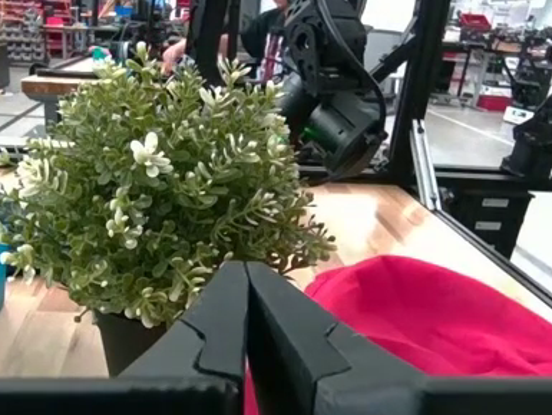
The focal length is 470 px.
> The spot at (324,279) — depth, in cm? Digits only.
44.6
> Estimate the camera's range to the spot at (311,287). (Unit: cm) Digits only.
44.0
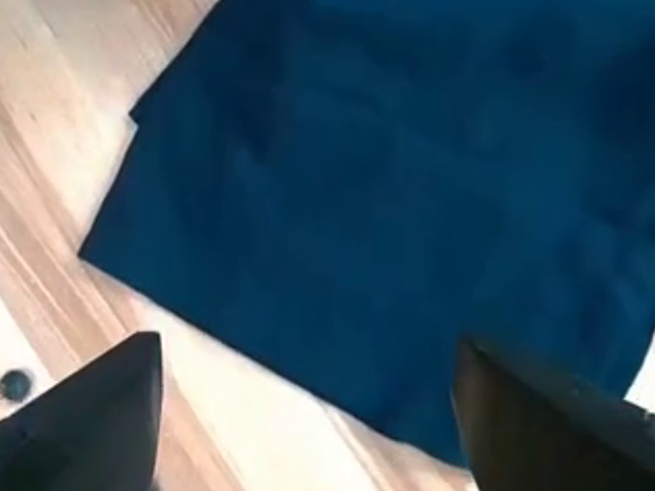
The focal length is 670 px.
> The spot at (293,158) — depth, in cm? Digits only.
27.8
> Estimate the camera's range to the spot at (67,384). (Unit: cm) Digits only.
8.1
